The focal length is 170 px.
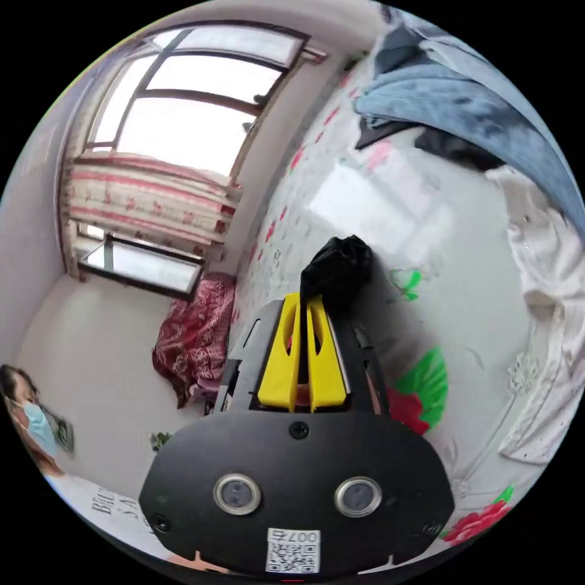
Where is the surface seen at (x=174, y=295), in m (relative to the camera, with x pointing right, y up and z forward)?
(-1.087, 0.037, 1.346)

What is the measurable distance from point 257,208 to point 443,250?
1.515 meters

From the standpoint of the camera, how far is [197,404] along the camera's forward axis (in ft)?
4.006

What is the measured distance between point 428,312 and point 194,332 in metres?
1.457

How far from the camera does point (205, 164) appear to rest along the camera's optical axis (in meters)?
1.055

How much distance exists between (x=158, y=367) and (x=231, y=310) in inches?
33.42

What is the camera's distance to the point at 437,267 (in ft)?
0.448

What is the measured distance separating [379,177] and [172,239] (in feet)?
5.595

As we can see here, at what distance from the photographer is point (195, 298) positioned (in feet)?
4.779

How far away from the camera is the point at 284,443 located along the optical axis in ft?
0.134

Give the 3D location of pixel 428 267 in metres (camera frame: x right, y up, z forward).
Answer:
(0.141, 0.034, 0.146)

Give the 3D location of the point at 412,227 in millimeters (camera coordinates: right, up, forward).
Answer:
(145, 88, 170)

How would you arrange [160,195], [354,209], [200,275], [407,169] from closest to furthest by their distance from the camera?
[407,169], [354,209], [160,195], [200,275]

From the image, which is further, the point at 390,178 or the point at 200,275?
the point at 200,275

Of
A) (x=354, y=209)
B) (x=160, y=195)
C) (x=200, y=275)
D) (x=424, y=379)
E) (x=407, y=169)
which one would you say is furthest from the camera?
(x=200, y=275)

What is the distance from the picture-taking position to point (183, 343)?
1.138 meters

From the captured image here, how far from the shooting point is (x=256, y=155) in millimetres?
1058

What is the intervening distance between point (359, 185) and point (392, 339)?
0.291 m

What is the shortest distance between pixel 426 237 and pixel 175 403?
1811 millimetres

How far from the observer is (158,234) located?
4.026 feet

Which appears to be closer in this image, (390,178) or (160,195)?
(390,178)

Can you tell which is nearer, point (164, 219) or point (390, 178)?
point (390, 178)

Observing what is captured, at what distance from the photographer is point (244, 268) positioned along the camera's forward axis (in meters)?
1.374
